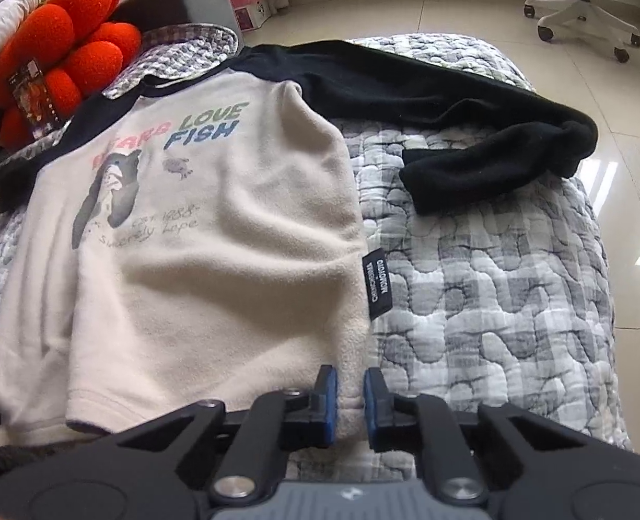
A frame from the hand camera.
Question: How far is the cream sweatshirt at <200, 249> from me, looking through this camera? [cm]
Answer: 20.6 centimeters.

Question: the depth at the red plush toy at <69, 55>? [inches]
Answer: 22.6 inches.

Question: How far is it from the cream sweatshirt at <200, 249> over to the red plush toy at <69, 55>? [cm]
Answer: 69.9 centimeters.

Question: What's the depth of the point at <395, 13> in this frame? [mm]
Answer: 1543 millimeters.

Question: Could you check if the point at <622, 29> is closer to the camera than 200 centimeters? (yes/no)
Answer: Yes.

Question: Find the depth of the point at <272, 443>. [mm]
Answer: 71 millimeters.

